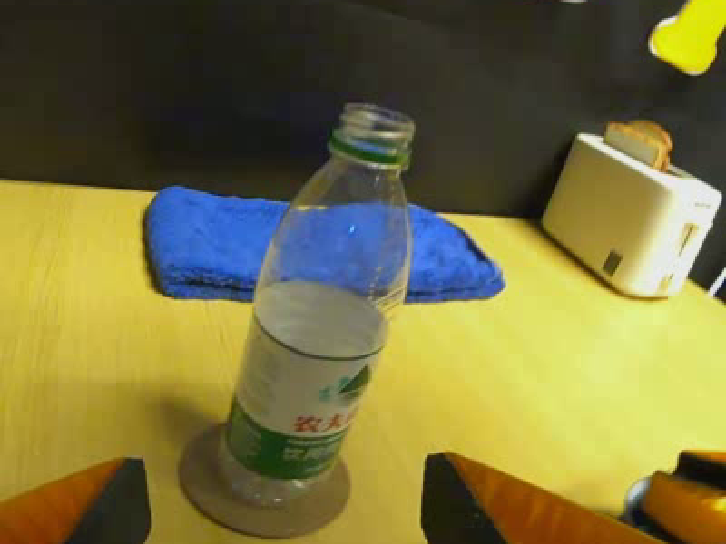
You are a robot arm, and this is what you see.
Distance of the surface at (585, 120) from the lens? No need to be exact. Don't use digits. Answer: sixty-six centimetres
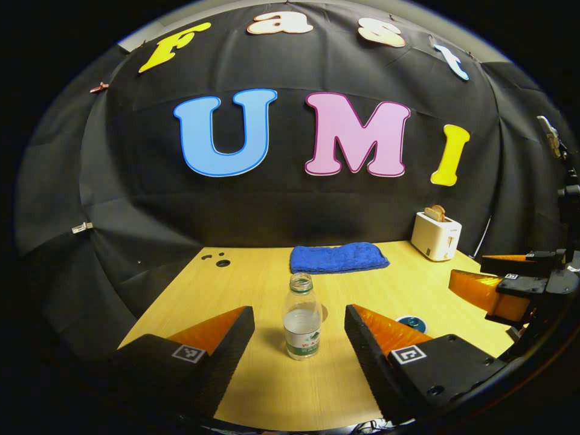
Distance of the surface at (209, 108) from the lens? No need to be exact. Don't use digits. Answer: forty-five centimetres
